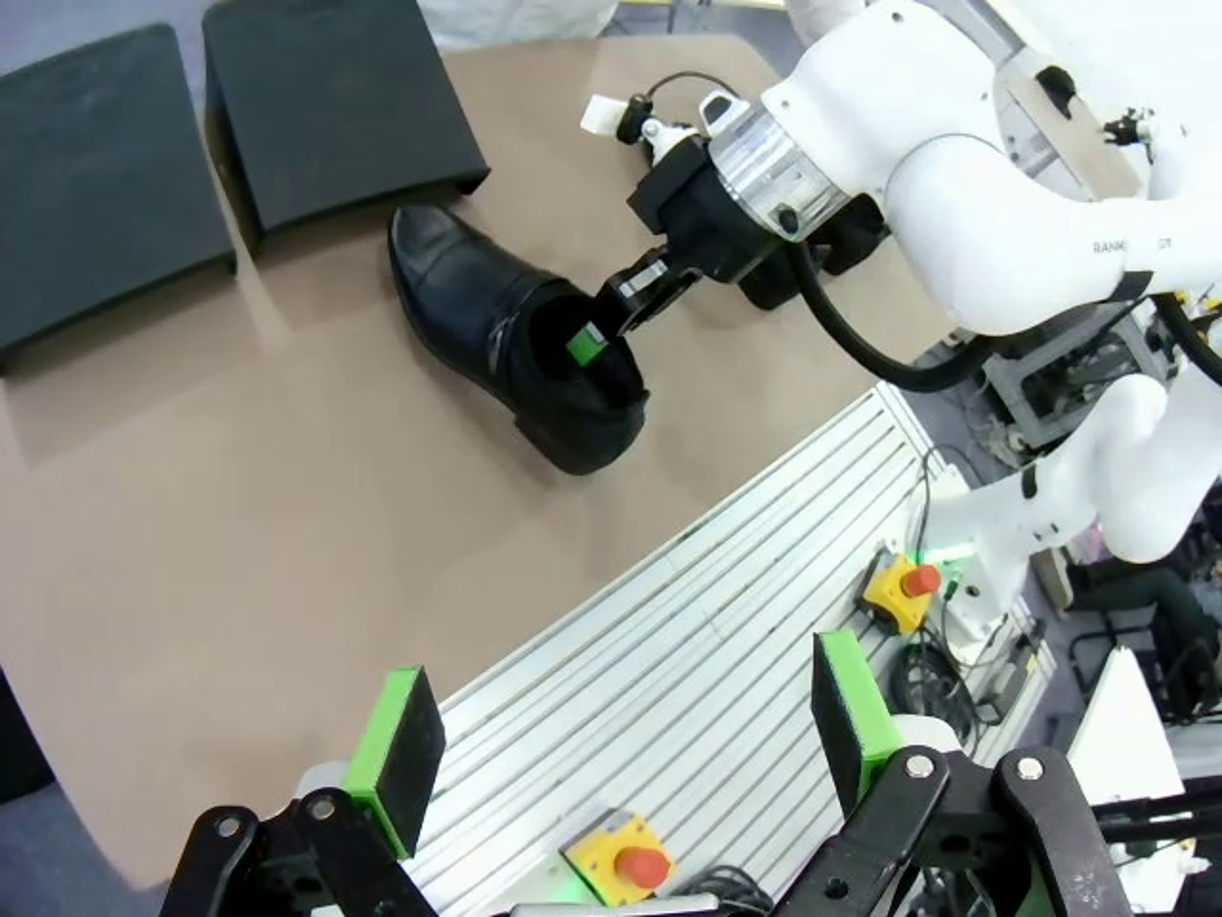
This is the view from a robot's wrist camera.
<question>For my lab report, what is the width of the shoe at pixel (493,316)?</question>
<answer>10.2 centimetres</answer>
